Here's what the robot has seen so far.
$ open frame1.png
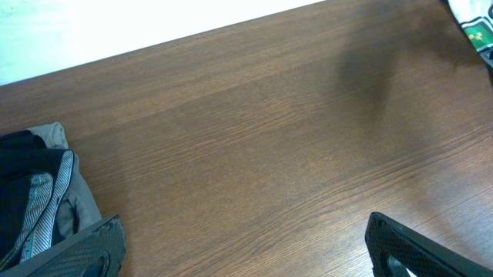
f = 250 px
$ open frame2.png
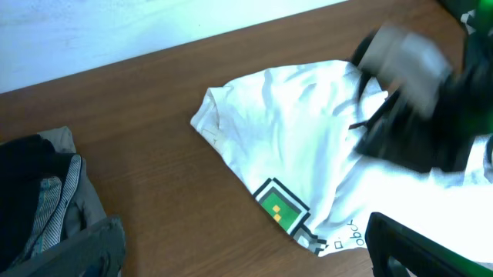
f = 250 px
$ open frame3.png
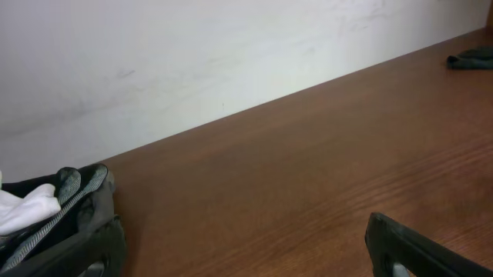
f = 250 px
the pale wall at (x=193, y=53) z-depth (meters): 0.56
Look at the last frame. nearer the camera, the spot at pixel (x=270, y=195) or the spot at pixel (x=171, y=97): spot at pixel (x=270, y=195)
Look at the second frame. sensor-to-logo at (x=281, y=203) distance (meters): 0.38
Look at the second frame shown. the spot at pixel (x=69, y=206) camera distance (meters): 0.30
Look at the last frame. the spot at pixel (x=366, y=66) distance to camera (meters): 0.72
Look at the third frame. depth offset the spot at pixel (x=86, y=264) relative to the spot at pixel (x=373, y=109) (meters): -0.44
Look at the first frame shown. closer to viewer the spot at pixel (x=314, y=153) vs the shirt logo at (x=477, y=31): spot at pixel (x=314, y=153)
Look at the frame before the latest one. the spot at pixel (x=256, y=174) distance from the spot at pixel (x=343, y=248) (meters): 0.17
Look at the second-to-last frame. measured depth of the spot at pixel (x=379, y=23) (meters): 0.57
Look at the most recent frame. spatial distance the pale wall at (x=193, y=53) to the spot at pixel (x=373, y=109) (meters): 0.41
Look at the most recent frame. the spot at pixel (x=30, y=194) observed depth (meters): 0.28
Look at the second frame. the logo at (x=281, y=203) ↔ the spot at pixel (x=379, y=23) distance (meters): 0.48
